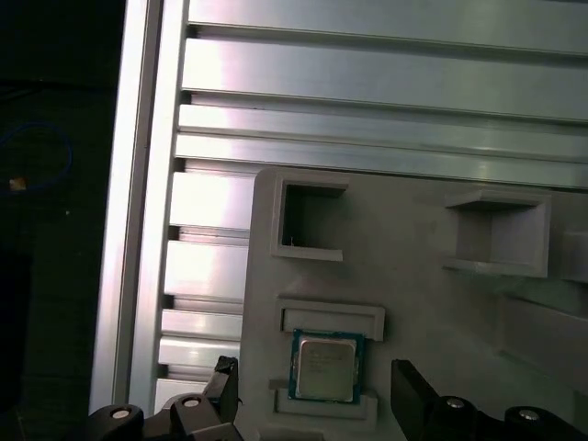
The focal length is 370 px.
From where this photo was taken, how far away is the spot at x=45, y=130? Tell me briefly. Its depth is about 108.4 cm.
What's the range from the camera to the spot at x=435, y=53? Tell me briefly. Estimated at 21.4 cm.
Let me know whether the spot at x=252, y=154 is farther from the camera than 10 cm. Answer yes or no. Yes
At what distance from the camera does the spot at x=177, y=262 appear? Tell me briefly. Looks like 21.1 cm.
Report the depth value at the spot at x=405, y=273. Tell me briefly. Maybe 20.3 cm.
